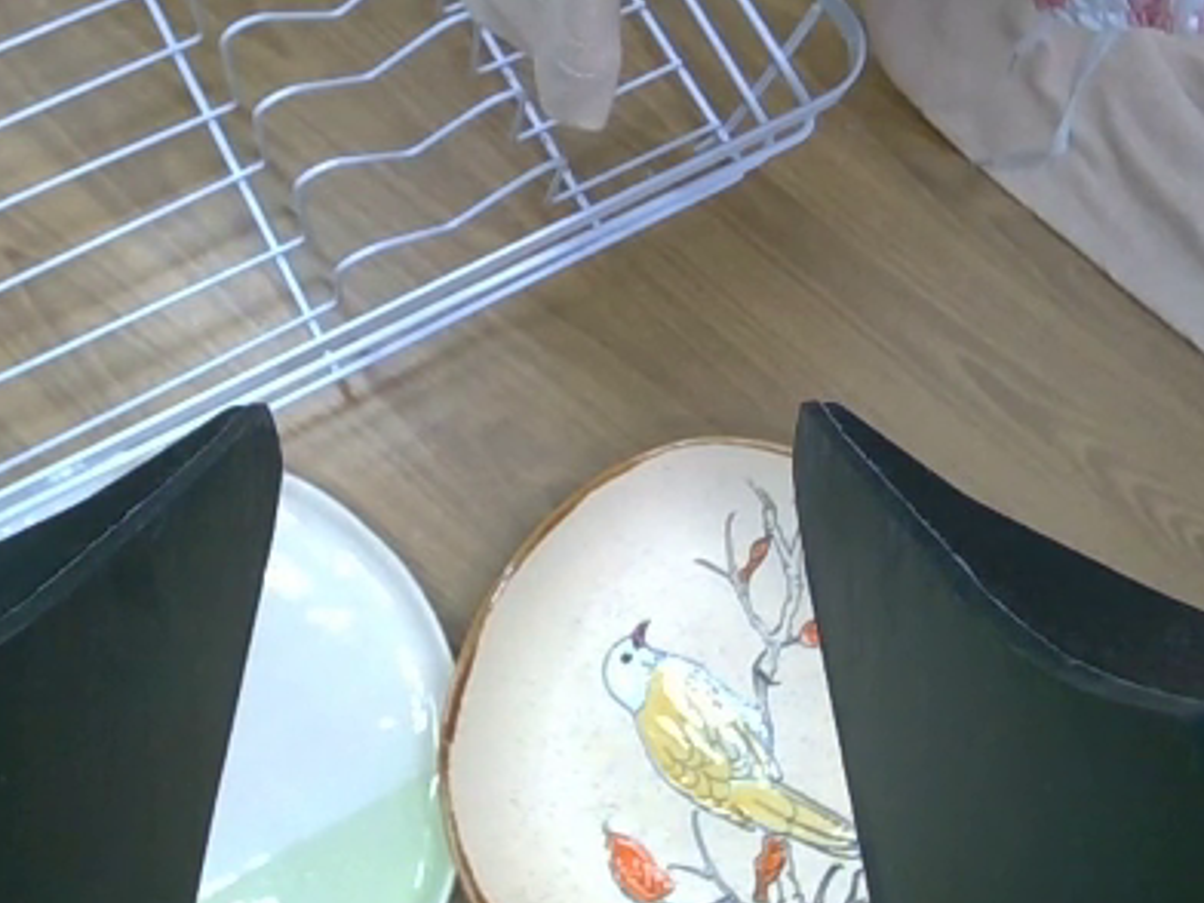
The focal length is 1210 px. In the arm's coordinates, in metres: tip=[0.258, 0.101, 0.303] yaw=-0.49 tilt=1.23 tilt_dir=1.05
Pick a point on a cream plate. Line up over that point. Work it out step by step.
Cream plate: pixel (330, 879)
Going straight down, the gripper lands at: (491, 617)
Offset right in the picture ≈ -0.049 m
Offset up in the picture ≈ -0.080 m
Picture right, in the arm's axes = (cos(yaw), sin(yaw)) = (cos(-0.49), sin(-0.49)) = (0.882, -0.471)
Picture up, in the arm's axes = (-sin(yaw), cos(yaw)) = (0.471, 0.882)
Move = offset right · picture right + offset up · picture up = -0.049 · (0.882, -0.471) + (-0.080) · (0.471, 0.882) = (-0.081, -0.047) m
Target = tip + move = (0.258, 0.101) + (-0.081, -0.047) = (0.177, 0.054) m
Distance to move = √((-0.081)² + (-0.047)²) = 0.094 m
Lined up already (within 0.02 m)? 0.094 ≥ 0.02, so no
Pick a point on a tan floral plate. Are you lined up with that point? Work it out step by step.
Tan floral plate: pixel (643, 772)
Going straight down, the gripper lands at: (491, 617)
Offset right in the picture ≈ 0.052 m
Offset up in the picture ≈ -0.048 m
Picture right, in the arm's axes = (cos(yaw), sin(yaw)) = (cos(-0.49), sin(-0.49)) = (0.882, -0.471)
Picture up, in the arm's axes = (-sin(yaw), cos(yaw)) = (0.471, 0.882)
Move = offset right · picture right + offset up · picture up = 0.052 · (0.882, -0.471) + (-0.048) · (0.471, 0.882) = (0.023, -0.067) m
Target = tip + move = (0.258, 0.101) + (0.023, -0.067) = (0.281, 0.034) m
Distance to move = √(0.023² + (-0.067)²) = 0.071 m
Lined up (within 0.02 m)? 0.071 ≥ 0.02, so no
